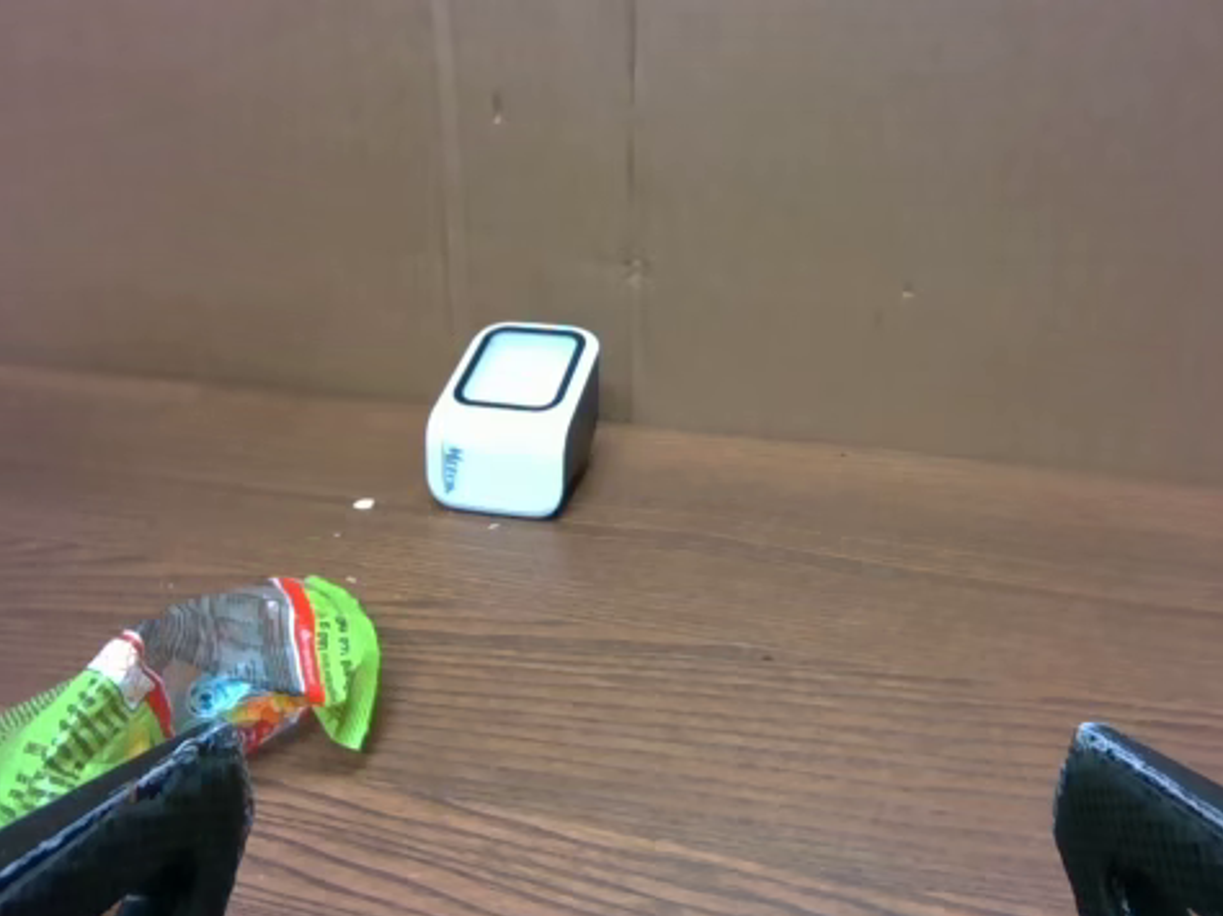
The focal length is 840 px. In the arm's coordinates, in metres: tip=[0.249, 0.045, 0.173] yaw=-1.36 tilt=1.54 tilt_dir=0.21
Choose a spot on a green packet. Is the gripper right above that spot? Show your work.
Green packet: at (256, 654)
Spot straight below the gripper: below the picture
Error right in the picture ≈ -0.157 m
Error up in the picture ≈ 0.195 m
Picture right, in the arm's axes = (cos(yaw), sin(yaw)) = (cos(-1.36), sin(-1.36)) = (0.209, -0.978)
Picture up, in the arm's axes = (-sin(yaw), cos(yaw)) = (0.978, 0.209)
Move = error right × picture right + error up × picture up = -0.157 × (0.209, -0.978) + 0.195 × (0.978, 0.209) = (0.158, 0.194) m
New position = tip + move = (0.249, 0.045) + (0.158, 0.194) = (0.407, 0.239) m
Distance to move = √(0.158² + 0.194²) = 0.250 m
Lined up (within 0.02 m)? 0.250 ≥ 0.02, so no
